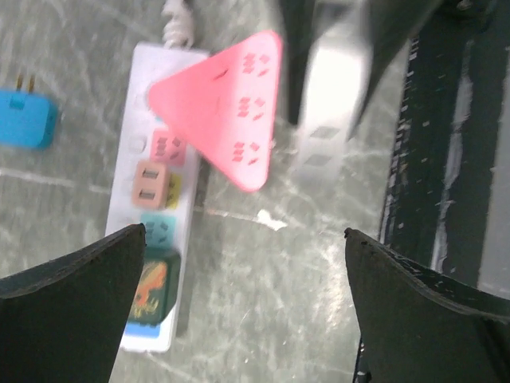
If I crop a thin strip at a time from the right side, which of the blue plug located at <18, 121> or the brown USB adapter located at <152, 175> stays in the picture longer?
The blue plug.
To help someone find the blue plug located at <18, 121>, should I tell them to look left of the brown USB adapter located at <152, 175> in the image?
Yes.
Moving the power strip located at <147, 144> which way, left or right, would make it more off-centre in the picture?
Left.
